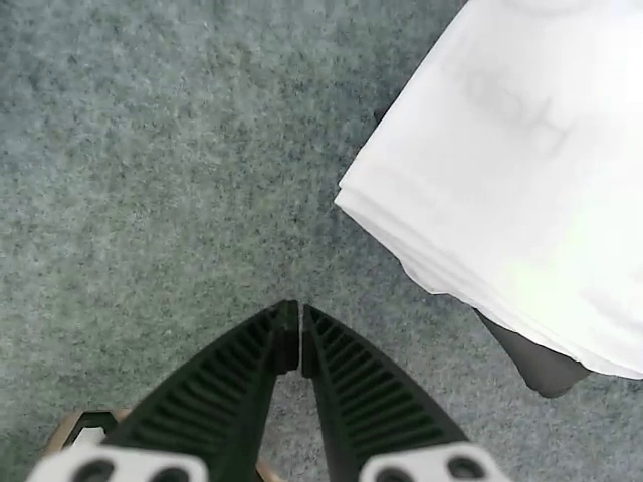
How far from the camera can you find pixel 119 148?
21.6cm

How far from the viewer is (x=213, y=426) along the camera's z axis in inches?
3.33

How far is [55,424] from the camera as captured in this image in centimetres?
23.5

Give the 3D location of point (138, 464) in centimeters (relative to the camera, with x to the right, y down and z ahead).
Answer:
(-3.0, 3.5, 7.0)

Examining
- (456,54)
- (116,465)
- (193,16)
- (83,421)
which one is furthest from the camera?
(83,421)

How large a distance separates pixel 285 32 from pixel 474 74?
0.094 m

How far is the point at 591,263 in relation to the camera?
186 millimetres

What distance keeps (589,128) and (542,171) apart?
26mm

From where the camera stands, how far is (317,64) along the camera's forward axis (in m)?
0.223

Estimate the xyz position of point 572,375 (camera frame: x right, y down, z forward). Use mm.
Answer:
(108, 60, 204)

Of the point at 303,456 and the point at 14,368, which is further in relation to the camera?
the point at 303,456

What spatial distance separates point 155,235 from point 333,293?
0.096m

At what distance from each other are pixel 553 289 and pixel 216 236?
0.157 m

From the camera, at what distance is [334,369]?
10.5 cm

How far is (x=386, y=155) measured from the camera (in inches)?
7.10

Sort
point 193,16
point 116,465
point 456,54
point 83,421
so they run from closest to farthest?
1. point 116,465
2. point 456,54
3. point 193,16
4. point 83,421

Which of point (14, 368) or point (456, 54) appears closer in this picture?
point (456, 54)

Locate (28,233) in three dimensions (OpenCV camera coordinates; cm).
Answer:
(-14.5, -0.4, 21.7)

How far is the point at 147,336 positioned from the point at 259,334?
0.470ft

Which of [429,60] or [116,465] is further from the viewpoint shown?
[429,60]

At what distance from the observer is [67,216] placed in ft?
0.715

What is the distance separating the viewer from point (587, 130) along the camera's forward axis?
0.185m

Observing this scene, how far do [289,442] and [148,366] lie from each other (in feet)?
0.293
